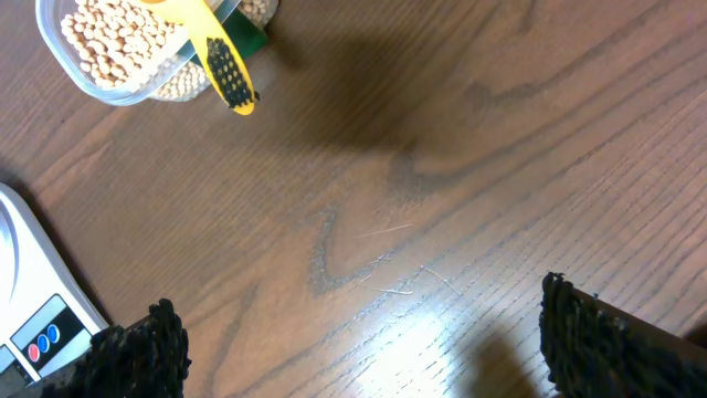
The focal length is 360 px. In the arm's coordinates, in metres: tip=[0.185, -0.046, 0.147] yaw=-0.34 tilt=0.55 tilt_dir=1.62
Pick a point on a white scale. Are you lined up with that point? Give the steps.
White scale: pixel (50, 316)
Where the gripper would land: (403, 263)
Offset right in the image ≈ -0.294 m
Offset up in the image ≈ -0.052 m
Image right, in the arm's axes = (cos(yaw), sin(yaw)) = (cos(-0.34), sin(-0.34)) = (0.943, -0.333)
Image up, in the arm's axes = (-sin(yaw), cos(yaw)) = (0.333, 0.943)
Move = offset right × image right + offset up × image up = -0.294 × (0.943, -0.333) + (-0.052) × (0.333, 0.943) = (-0.295, 0.049) m
New position = tip + move = (0.185, -0.046) + (-0.295, 0.049) = (-0.110, 0.003) m
Distance to move = √((-0.295)² + 0.049²) = 0.299 m
Lined up (within 0.02 m)? 0.299 ≥ 0.02, so no
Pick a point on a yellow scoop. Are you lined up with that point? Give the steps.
Yellow scoop: pixel (180, 16)
Where the gripper would land: (403, 263)
Offset right in the image ≈ -0.127 m
Offset up in the image ≈ 0.153 m
Image right, in the arm's axes = (cos(yaw), sin(yaw)) = (cos(-0.34), sin(-0.34)) = (0.943, -0.333)
Image up, in the arm's axes = (-sin(yaw), cos(yaw)) = (0.333, 0.943)
Move = offset right × image right + offset up × image up = -0.127 × (0.943, -0.333) + 0.153 × (0.333, 0.943) = (-0.069, 0.187) m
New position = tip + move = (0.185, -0.046) + (-0.069, 0.187) = (0.116, 0.141) m
Distance to move = √((-0.069)² + 0.187²) = 0.199 m
Lined up (within 0.02 m)? 0.199 ≥ 0.02, so no
